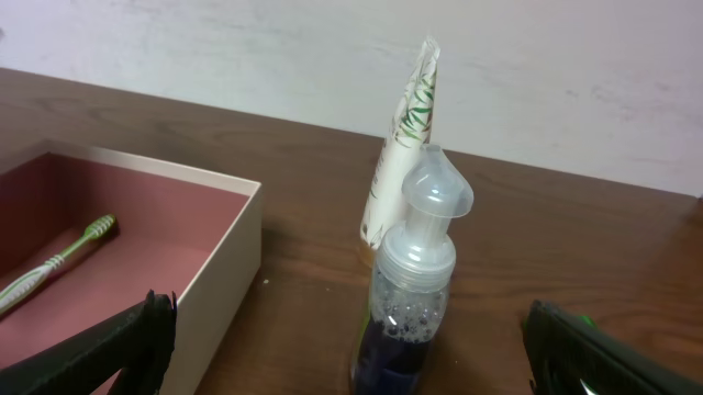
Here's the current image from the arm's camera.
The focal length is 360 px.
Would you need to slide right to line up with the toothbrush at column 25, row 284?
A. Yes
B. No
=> B
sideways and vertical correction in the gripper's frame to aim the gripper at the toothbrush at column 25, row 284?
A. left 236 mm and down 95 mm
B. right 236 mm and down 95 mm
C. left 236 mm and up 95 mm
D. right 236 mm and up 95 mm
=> A
